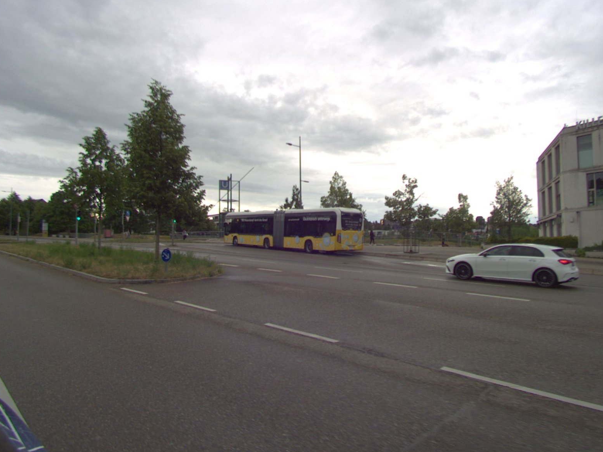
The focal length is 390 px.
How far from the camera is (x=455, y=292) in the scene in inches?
415

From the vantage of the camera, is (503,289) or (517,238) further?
(517,238)

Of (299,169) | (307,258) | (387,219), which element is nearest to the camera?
(307,258)

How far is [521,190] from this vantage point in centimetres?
3134

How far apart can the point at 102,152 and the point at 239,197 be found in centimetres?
5017

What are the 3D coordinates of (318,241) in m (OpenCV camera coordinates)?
(1.29, 1.13, 28.25)

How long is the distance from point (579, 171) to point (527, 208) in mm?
14268

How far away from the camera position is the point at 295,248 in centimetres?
3060

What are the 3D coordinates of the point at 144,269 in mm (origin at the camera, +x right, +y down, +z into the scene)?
(-5826, 1554, 14461)

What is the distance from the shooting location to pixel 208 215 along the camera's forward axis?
16.0 metres

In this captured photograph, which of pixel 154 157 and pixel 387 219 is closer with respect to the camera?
pixel 154 157

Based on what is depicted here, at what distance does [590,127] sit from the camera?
1524 inches

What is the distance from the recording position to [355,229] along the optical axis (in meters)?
27.5

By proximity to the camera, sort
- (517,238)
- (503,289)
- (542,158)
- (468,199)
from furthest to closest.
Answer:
(542,158), (468,199), (517,238), (503,289)

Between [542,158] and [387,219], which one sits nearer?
[387,219]

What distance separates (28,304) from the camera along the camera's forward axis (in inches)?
329

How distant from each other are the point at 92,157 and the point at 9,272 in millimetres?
7178

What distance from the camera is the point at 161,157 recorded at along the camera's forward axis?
1608cm

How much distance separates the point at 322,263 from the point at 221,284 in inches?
440

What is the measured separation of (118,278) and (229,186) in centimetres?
5982

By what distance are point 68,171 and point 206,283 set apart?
550 inches

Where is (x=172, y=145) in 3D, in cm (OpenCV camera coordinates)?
(-483, -293, 1462)

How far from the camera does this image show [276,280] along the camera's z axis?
1256 centimetres
